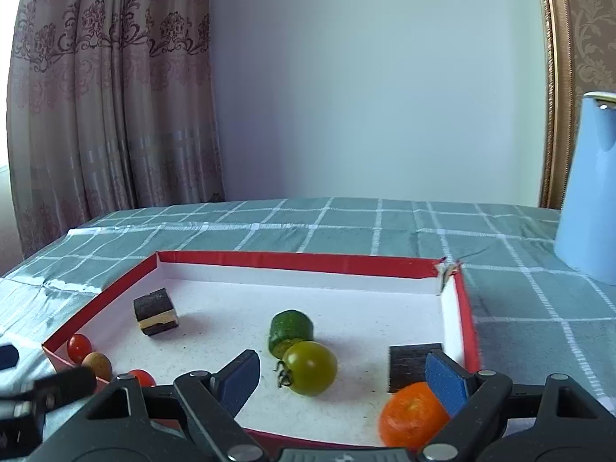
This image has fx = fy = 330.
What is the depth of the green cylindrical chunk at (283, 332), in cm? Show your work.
True size ≈ 3.5 cm
Opposite edges: (267, 343), (309, 318)
Size in the image = √((309 - 267)² + (343 - 318)²) = 49 px
Depth = focal length × true size / size in the image = 330 × 3.5 / 49 = 23.6 cm
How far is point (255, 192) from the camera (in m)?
1.310
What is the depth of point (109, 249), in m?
0.448
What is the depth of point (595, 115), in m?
0.272
